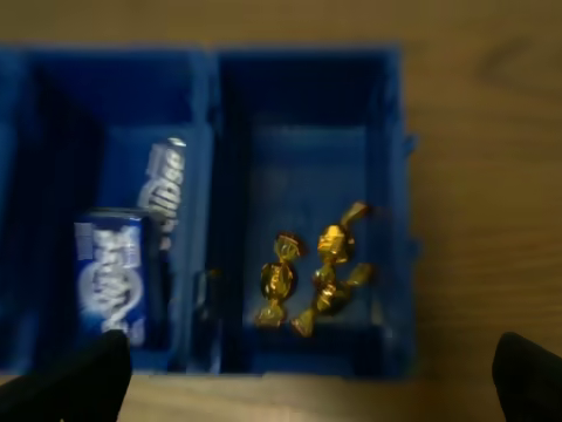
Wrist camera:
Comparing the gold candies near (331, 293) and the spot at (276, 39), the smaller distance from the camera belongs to the gold candies near (331, 293).
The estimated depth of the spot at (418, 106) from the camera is 27 centimeters.
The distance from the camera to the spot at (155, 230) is 22 centimeters.
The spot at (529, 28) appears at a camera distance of 28 centimeters.
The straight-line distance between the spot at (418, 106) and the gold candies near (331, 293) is 15 centimeters.
